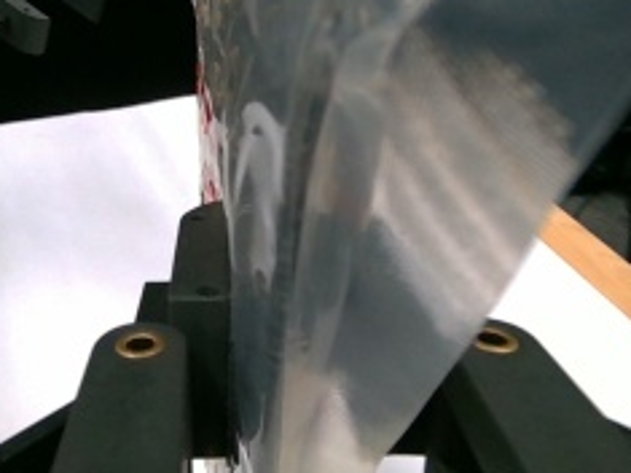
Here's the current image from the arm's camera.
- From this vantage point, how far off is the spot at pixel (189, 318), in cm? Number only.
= 7.8
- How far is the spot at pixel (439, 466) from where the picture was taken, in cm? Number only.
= 7.8
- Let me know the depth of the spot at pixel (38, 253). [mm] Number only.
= 434
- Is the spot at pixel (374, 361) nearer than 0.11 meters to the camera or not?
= Yes
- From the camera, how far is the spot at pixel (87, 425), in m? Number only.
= 0.057
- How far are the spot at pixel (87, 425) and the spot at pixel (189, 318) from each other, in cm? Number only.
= 2.3
